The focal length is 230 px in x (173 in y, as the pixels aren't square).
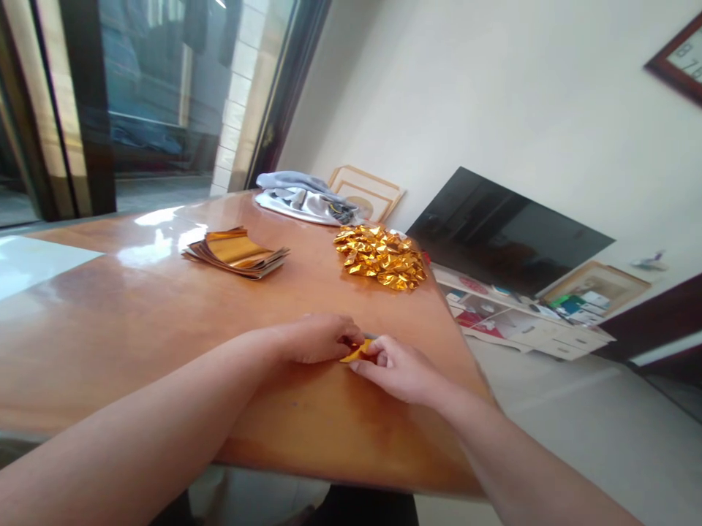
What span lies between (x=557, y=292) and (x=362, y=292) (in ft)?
7.324

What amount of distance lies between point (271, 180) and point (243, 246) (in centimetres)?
62.7

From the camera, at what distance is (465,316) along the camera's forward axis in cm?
201.4

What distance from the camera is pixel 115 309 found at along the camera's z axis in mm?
306

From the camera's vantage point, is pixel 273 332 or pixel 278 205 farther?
pixel 278 205

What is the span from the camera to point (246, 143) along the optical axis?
1.252 meters

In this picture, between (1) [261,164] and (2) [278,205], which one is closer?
(2) [278,205]

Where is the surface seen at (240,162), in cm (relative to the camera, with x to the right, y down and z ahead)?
(-58.2, -71.2, 131.9)

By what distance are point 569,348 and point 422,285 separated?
91.33 inches

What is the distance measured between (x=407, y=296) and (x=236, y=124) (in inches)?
54.55

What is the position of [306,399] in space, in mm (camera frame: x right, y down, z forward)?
(-51, 211, 266)

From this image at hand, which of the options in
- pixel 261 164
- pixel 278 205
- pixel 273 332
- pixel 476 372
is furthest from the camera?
pixel 261 164

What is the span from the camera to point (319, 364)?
32.7 centimetres

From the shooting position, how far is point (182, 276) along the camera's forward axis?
39.6cm

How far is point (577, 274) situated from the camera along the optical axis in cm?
184.7

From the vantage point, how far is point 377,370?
11.23 inches

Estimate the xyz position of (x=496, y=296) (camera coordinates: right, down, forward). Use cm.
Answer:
(104.8, 32.3, 160.2)

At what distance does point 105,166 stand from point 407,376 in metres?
0.901

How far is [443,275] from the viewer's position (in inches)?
65.51

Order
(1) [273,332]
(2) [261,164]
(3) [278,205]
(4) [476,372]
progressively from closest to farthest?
(1) [273,332], (4) [476,372], (3) [278,205], (2) [261,164]

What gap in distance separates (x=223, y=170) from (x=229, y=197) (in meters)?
0.188

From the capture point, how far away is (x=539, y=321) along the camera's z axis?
1.802 metres
